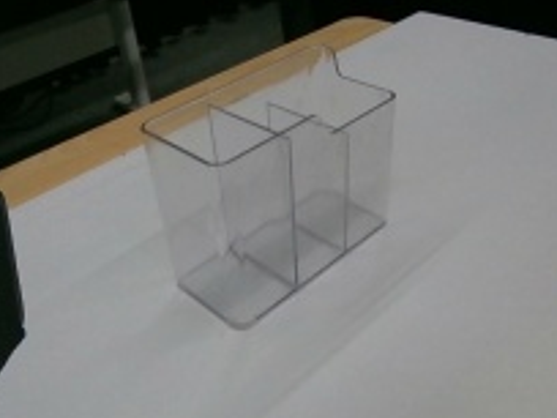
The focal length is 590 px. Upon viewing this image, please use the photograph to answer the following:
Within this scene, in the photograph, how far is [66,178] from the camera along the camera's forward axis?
1.611ft

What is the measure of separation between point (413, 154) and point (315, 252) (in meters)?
0.152

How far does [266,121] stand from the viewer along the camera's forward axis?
13.63 inches

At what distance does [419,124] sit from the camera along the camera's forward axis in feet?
1.593

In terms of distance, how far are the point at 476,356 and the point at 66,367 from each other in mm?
209

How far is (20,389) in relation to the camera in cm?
29.5

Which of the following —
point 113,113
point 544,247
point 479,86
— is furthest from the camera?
point 113,113

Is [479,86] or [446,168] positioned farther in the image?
[479,86]

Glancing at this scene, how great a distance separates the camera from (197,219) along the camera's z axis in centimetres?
29.4

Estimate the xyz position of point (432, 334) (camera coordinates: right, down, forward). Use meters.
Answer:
(0.079, 0.064, 0.303)

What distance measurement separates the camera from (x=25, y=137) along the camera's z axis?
1.987 meters

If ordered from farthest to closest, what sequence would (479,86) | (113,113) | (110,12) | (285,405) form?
(113,113) > (110,12) > (479,86) > (285,405)

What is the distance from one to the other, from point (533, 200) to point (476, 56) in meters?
0.238

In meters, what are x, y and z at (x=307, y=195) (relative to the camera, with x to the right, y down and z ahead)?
(0.015, -0.007, 0.310)

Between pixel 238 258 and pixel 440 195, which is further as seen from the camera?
pixel 440 195

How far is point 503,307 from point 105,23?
1.808 metres

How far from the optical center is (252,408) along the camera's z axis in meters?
0.274

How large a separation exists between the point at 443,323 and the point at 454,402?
0.166 ft

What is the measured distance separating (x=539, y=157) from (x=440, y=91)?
4.86 inches

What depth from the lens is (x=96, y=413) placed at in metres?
0.279

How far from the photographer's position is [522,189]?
15.78 inches

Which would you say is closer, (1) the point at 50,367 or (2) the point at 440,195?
(1) the point at 50,367

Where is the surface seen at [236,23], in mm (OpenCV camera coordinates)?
(-192, -826, 2688)
